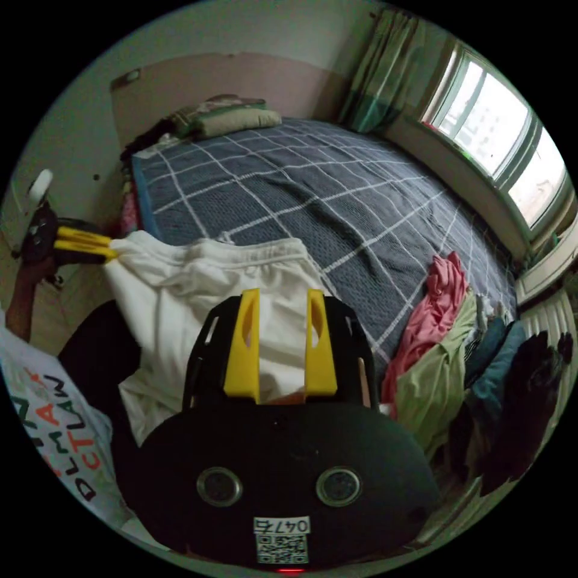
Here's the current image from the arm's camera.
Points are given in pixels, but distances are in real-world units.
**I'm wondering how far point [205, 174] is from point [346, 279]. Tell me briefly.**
Best guess: 0.490 m.

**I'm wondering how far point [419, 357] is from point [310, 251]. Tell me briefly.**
Best guess: 0.281 m.

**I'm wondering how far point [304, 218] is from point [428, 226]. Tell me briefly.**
Best guess: 0.548 m.

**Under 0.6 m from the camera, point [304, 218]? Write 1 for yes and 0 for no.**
1

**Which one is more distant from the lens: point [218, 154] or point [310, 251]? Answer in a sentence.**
It would be point [218, 154].

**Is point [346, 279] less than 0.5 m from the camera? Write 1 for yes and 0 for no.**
1

